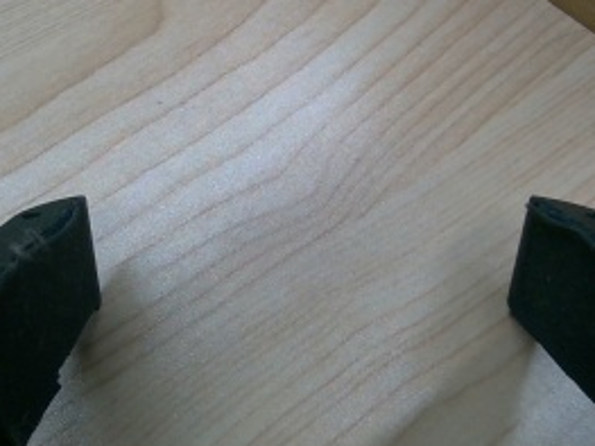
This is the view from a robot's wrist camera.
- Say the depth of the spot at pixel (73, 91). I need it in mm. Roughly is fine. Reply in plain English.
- The spot at pixel (73, 91) sits about 116 mm away.
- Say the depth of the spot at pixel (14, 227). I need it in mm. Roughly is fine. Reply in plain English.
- The spot at pixel (14, 227) sits about 75 mm away.
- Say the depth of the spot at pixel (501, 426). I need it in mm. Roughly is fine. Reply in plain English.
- The spot at pixel (501, 426) sits about 90 mm away.
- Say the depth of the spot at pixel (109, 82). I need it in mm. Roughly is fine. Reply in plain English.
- The spot at pixel (109, 82) sits about 118 mm away.
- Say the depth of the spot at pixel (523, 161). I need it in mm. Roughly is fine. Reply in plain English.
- The spot at pixel (523, 161) sits about 115 mm away.
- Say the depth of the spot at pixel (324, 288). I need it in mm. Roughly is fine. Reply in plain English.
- The spot at pixel (324, 288) sits about 99 mm away.
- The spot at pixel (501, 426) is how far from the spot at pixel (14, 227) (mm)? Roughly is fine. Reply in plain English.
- I get 91 mm.
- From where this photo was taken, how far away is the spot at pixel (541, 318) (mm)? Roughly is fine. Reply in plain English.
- The depth is 85 mm.
